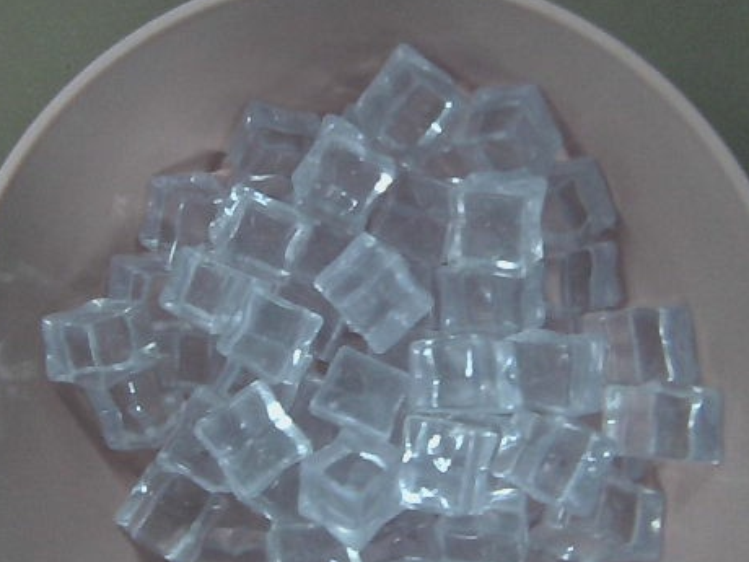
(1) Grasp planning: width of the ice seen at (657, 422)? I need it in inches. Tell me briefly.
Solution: Probably around 0.8in.
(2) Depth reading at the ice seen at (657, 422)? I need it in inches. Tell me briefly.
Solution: About 7.9in from the camera.
